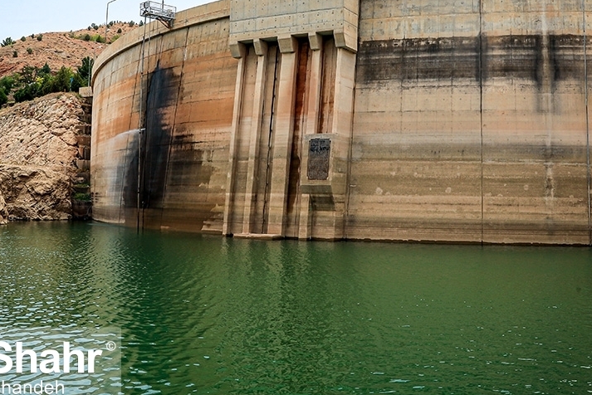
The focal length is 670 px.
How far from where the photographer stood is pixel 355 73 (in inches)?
1328

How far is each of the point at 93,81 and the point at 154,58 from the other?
1704 cm

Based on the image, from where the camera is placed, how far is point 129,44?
153 feet

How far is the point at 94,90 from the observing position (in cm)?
5705

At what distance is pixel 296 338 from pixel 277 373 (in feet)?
7.60

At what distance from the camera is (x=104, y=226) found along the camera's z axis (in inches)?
1712

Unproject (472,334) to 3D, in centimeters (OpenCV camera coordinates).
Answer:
(362, 281, 1381)

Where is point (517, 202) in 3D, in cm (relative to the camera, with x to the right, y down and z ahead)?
(1014, 24, 3023)

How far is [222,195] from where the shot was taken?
36.8 meters

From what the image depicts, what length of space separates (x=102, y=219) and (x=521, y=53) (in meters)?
30.8

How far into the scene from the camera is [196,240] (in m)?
34.1

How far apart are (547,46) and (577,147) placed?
5026 mm

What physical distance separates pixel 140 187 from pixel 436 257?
21908mm

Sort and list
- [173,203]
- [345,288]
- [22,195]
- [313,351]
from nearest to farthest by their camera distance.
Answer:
[313,351] → [345,288] → [173,203] → [22,195]

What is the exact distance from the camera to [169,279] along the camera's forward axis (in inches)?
833

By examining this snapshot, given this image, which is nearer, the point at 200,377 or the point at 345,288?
the point at 200,377

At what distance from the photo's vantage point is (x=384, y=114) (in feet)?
107

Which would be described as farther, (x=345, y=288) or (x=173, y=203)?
(x=173, y=203)

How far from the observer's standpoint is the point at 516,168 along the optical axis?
3039cm

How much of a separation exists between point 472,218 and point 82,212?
103 ft

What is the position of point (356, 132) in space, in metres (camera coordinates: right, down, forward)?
(3.04, -3.27, 33.22)

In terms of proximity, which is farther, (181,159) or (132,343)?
(181,159)

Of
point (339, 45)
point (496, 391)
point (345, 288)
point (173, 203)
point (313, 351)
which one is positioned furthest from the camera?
point (173, 203)
